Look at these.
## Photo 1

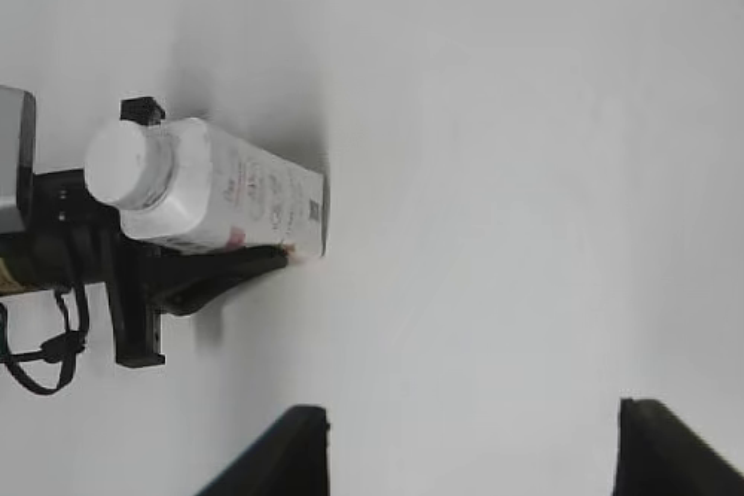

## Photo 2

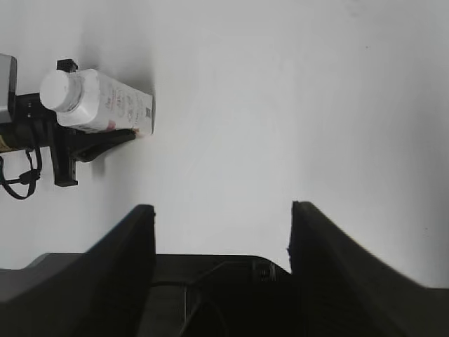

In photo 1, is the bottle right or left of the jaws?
Left
